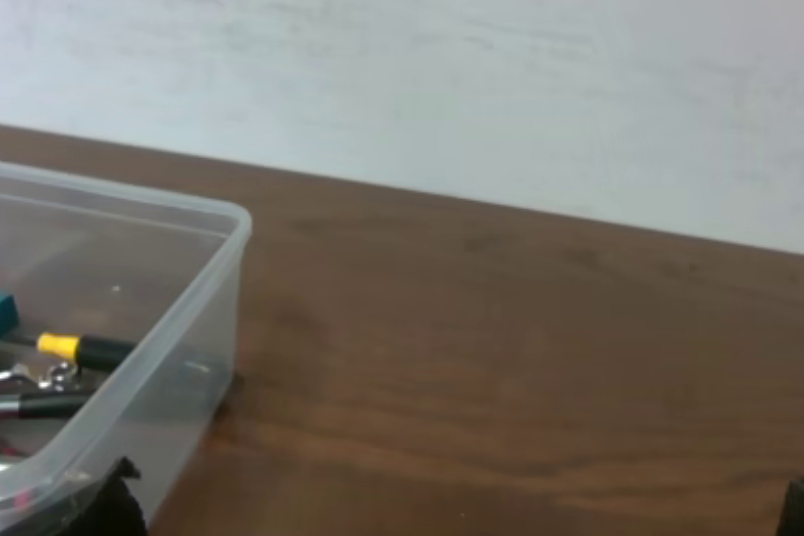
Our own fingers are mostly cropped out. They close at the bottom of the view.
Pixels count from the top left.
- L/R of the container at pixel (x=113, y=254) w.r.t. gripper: left
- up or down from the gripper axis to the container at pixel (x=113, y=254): down
